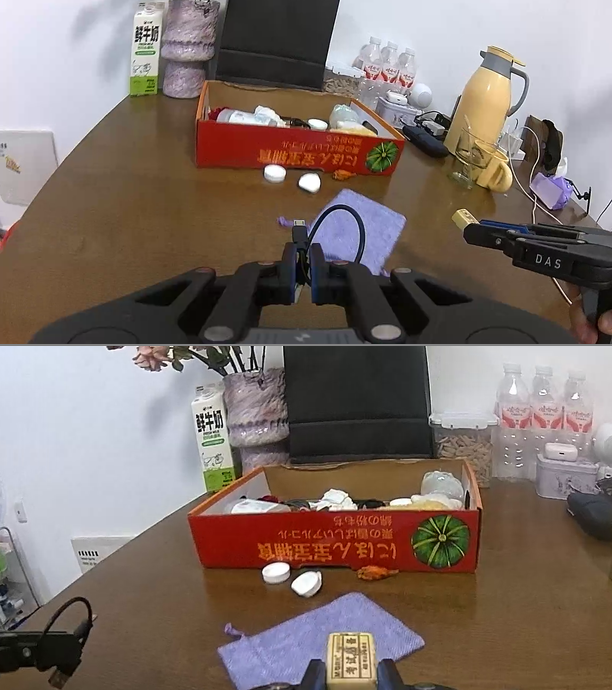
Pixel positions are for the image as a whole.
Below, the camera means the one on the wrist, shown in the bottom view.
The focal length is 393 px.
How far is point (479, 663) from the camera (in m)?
0.28
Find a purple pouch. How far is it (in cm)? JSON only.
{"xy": [298, 649], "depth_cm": 30.5}
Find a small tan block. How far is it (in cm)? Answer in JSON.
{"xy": [351, 665], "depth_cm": 14.0}
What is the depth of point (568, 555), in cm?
41.3
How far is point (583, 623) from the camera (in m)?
0.30
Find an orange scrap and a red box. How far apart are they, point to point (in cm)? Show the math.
Orange scrap: pixel (376, 571), depth ≈ 39.7 cm
Red box: pixel (340, 544), depth ≈ 40.7 cm
Gap across the image ≈ 4.6 cm
Depth gap = 40.7 - 39.7 = 1.0 cm
Total distance = √(gap across the image² + depth gap²) = √(4.6² + 1.0²) = 4.7 cm
